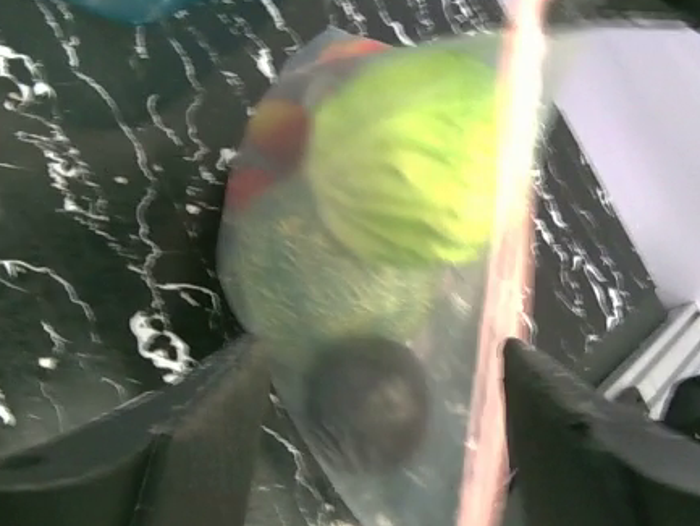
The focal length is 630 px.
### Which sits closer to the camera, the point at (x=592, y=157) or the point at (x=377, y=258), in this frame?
the point at (x=377, y=258)

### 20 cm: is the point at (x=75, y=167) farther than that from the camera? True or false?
true

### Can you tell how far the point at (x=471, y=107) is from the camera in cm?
23.2 cm

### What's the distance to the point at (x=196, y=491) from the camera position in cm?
9.5 cm

